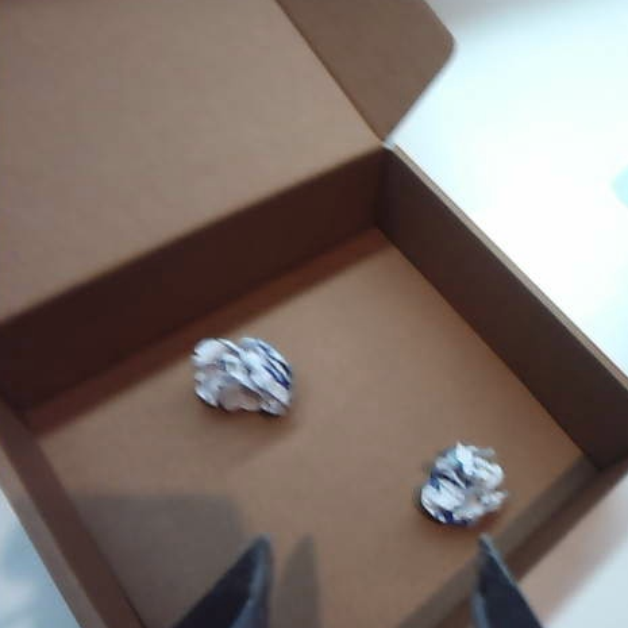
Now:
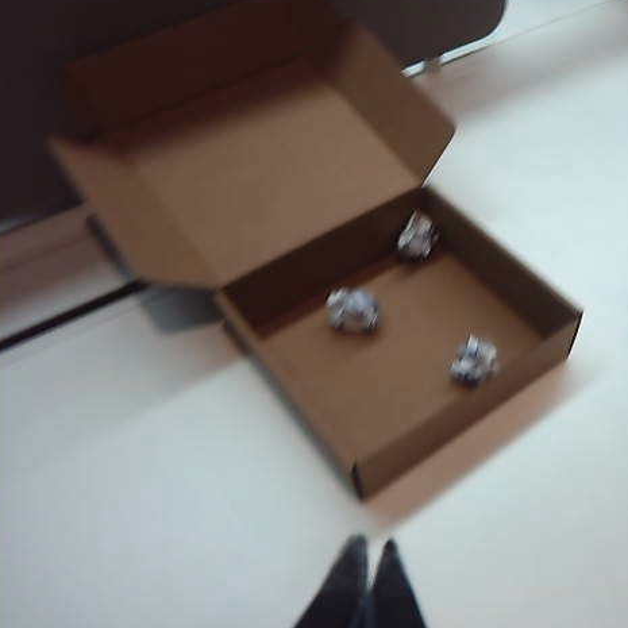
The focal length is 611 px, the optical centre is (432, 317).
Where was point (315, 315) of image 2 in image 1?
[170, 376]
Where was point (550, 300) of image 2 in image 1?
[611, 393]
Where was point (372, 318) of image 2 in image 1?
[277, 395]
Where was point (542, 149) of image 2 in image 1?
[551, 99]
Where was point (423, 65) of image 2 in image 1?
out of view
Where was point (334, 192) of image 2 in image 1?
[216, 145]
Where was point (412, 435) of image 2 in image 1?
out of view
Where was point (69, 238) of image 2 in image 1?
out of view
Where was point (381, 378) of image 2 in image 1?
[293, 513]
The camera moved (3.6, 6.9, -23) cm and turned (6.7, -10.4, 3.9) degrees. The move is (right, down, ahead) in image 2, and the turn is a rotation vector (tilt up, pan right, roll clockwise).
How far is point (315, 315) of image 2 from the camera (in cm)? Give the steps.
In image 1: (170, 376)
Lens distortion: small
With the camera's turn undone = (170, 376) rotated by (-6.7, 10.4, -3.9) degrees = (296, 457)
Disparity in y = 457 − 315 = 142 px
Pixels from centre = 457 − 317 = 140 px
Depth = (focal length × move down − pixels from centre × move ahead) ÷ disparity = (611 × 6.9 − 140 × (-23)) ÷ 142 = (4215.9 − (-3220)) ÷ 142 = 7435.9 ÷ 142 = 52.4 cm
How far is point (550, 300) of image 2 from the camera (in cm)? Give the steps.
In image 1: (611, 393)
Lens distortion: small
With the camera's turn undone = (611, 393) rotated by (-6.7, 10.4, -3.9) degrees = (753, 458)
Disparity in x = 753 − 550 = 203 px
Pixels from centre = 753 − 432 = 321 px
Depth = (focal length × move right − pixels from centre × move ahead) ÷ disparity = (611 × 3.6 − 321 × (-23)) ÷ 203 = (2199.6 − (-7383)) ÷ 203 = 9582.6 ÷ 203 = 47.2 cm
